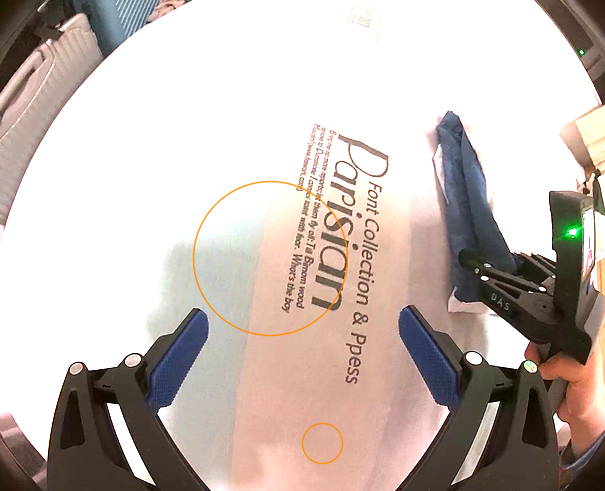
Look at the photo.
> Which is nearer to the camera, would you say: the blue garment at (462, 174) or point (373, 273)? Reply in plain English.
Of the blue garment at (462, 174) and point (373, 273), the shallower in depth is point (373, 273).
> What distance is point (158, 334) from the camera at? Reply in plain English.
The image puts point (158, 334) at a depth of 15.5 cm.
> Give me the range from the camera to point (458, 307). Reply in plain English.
Point (458, 307) appears at a camera distance of 21.0 cm.
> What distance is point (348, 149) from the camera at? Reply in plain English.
The estimated depth of point (348, 149) from the camera is 23.8 cm.
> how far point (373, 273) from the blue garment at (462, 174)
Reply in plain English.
Between point (373, 273) and the blue garment at (462, 174), the distance is 20.4 cm.
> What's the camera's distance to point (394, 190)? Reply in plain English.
The range from the camera to point (394, 190) is 23.6 cm.
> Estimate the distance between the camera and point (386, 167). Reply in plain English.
By my estimate, point (386, 167) is 24.2 cm from the camera.
